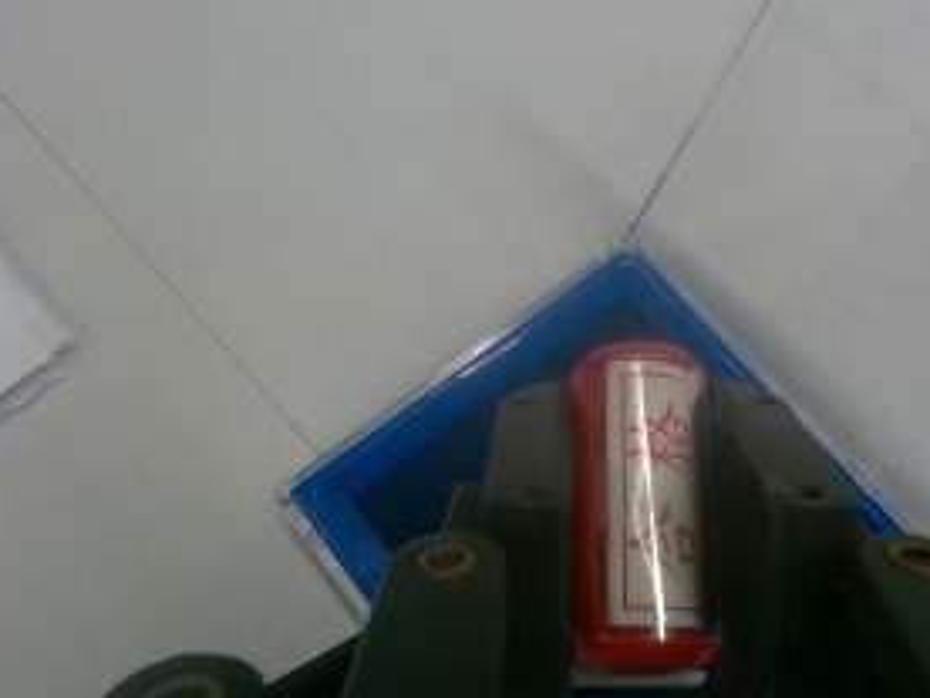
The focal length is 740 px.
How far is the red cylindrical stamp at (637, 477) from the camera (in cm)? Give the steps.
Physical size ≈ 3.9 cm
Endpoints: (629, 346), (649, 672)
Apparent size = sqrt((649 - 629)^2 + (672 - 346)^2) = 327 px
Distance = focal length * physical size / apparent size = 740 * 3.9 / 327 = 8.8 cm
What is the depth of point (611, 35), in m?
0.193
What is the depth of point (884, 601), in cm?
6.4
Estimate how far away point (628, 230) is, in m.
0.173
